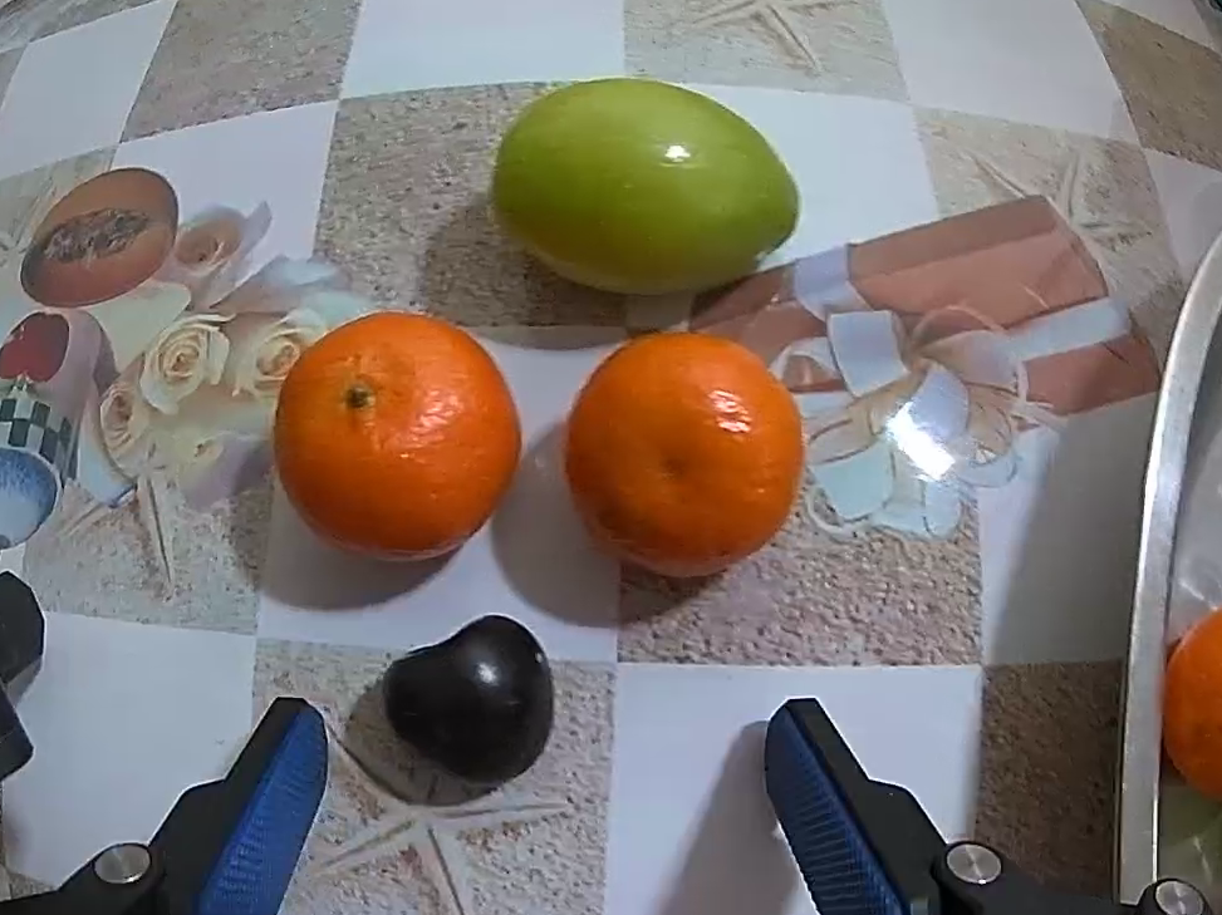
**Question:** Real dimensions only: which is smaller, the small dark fruit seen at (470, 699) or the green fruit seen at (631, 183)?
**Answer:** The small dark fruit.

**Question:** With an aperture of 2 cm, is the gripper too narrow for the tangerine seen at (393, 433)? Reply YES or NO.
**Answer:** YES.

**Question:** the spot where the tangerine seen at (393, 433) is: what camera-relative move (left/right, up/down, forward/back) gets the green fruit seen at (631, 183) there?
**Answer:** Left by 3.5 cm / down by 4.0 cm / back by 0.5 cm.

**Question:** To put the small dark fruit seen at (470, 699) at the green fruit seen at (631, 183), which way in the frame must it move? Answer with up or down.
**Answer:** Up.

